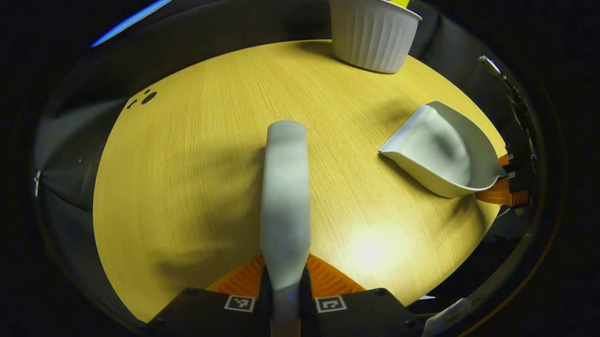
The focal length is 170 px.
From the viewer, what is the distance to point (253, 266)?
0.340ft

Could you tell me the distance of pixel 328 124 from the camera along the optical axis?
0.213 meters

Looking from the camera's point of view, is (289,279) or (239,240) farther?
(239,240)

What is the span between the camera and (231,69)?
0.940 ft

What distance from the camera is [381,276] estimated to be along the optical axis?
130 millimetres

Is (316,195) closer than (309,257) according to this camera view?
No

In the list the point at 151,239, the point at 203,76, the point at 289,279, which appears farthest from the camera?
the point at 203,76

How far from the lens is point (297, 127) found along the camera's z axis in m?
0.144

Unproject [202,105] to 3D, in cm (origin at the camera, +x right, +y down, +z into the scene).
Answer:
(-15.9, -12.3, 23.4)

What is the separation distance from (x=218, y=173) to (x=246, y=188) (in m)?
0.041

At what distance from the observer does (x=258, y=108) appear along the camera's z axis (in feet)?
0.741

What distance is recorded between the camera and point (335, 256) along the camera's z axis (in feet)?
0.466

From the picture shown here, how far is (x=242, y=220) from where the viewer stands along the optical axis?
0.158 m

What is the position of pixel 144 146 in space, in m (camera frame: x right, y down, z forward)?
(-0.257, -0.049, 0.195)

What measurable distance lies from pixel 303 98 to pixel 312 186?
151 millimetres

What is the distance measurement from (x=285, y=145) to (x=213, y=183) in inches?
4.10

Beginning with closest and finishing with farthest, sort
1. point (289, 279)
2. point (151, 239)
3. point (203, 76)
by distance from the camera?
point (289, 279) → point (151, 239) → point (203, 76)

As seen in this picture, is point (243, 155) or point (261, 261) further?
point (243, 155)

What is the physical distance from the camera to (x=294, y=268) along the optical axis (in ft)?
0.305

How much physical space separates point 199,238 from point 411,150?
11.39 inches

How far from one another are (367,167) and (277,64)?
0.290 m

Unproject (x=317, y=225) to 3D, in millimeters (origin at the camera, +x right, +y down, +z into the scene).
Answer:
(18, 63, 157)

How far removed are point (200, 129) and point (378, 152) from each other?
0.799ft
